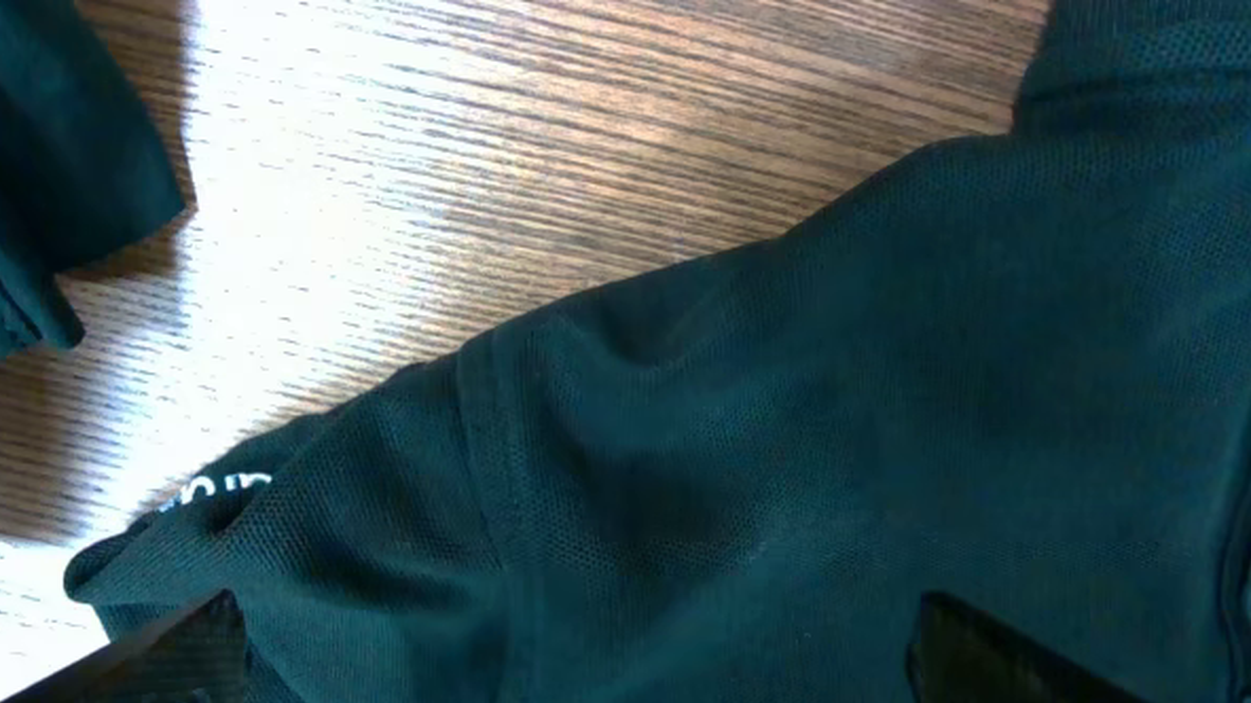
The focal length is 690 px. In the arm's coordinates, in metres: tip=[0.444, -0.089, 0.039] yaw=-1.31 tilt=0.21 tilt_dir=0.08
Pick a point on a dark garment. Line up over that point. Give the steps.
Dark garment: pixel (589, 553)
Spot straight below the gripper: (572, 538)
Error right in the image ≈ 0.003 m
Error up in the image ≈ -0.003 m
Image right, in the arm's axes = (cos(yaw), sin(yaw)) = (cos(-1.31), sin(-1.31)) = (0.258, -0.966)
Image up, in the arm's axes = (-sin(yaw), cos(yaw)) = (0.966, 0.258)
Move = error right × image right + error up × image up = 0.003 × (0.258, -0.966) + (-0.003) × (0.966, 0.258) = (-0.002, -0.004) m
Goal = tip + move = (0.444, -0.089) + (-0.002, -0.004) = (0.442, -0.093) m
Length of the move = √((-0.002)² + (-0.004)²) = 0.004 m
Lined up before moving (within 0.02 m)? 0.004 < 0.02, so yes
